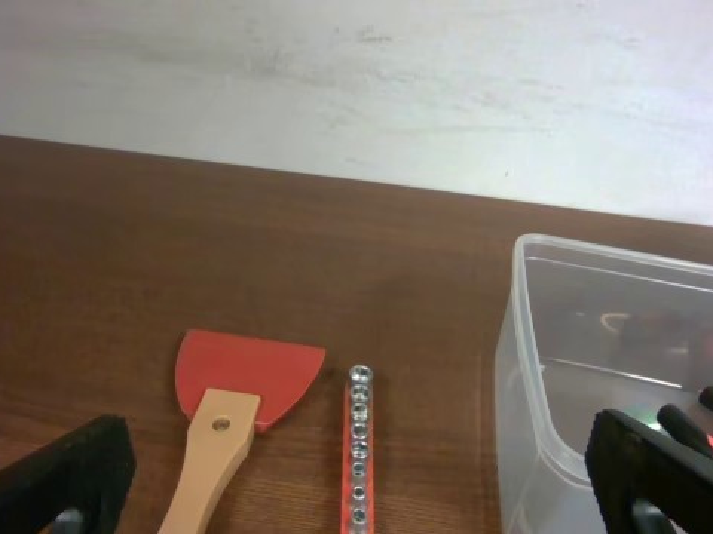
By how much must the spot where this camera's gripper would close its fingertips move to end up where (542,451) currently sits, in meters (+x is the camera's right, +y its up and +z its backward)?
(0.073, -0.038, -0.091)

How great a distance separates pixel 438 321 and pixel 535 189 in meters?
0.30

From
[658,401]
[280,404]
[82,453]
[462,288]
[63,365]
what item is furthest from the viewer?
[462,288]

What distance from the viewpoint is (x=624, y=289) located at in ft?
1.08

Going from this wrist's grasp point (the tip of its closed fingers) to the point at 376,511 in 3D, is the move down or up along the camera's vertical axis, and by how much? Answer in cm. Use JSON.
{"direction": "down", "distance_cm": 9.7}

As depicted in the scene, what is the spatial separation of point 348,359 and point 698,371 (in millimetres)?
259

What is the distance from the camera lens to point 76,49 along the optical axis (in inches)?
22.43

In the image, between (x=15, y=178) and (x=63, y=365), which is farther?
(x=15, y=178)

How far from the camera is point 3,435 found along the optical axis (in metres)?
0.27

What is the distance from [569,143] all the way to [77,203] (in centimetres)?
55.7

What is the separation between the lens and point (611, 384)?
0.35m

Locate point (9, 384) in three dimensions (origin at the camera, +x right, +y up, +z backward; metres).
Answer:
(-0.216, -0.074, -0.300)

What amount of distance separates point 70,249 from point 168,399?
8.27 inches

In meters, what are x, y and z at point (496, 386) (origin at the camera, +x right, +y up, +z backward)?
(0.099, -0.085, -0.339)

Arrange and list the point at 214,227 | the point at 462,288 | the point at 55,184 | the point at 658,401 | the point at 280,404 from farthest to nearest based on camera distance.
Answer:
the point at 55,184 → the point at 214,227 → the point at 462,288 → the point at 658,401 → the point at 280,404

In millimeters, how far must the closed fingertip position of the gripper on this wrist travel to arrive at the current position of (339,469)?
197

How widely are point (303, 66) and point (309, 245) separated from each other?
0.741 feet

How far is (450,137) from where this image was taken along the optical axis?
23.04 inches

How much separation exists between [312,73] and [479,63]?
0.19m

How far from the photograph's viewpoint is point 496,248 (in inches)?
20.16

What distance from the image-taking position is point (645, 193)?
0.60m

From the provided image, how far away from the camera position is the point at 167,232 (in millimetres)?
471

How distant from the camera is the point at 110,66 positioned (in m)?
0.58

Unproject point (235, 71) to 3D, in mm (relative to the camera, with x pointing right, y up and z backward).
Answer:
(-142, 230, -567)

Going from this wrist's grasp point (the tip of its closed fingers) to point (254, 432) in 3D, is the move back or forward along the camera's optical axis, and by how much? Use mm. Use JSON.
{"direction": "forward", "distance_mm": 187}

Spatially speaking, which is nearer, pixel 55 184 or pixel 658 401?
pixel 658 401
